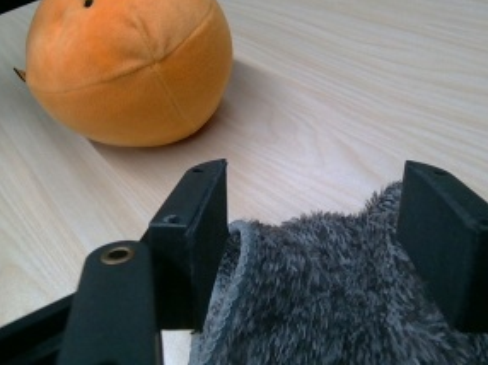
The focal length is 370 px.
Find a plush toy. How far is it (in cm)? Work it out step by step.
Position in the image: (125, 72)
Edges: (29, 28), (228, 78)
Span in pixels = √((228 − 29)² + (78 − 28)²) = 205 px
True span ≈ 11.5 cm
Distance from the camera = focal length × true span / span in pixels = 370 × 11.5 / 205 = 20.8 cm
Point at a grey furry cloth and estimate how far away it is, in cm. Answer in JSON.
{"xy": [314, 311], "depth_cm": 13.6}
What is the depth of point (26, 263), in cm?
20.1
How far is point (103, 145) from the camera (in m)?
0.266
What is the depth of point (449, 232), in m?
0.078
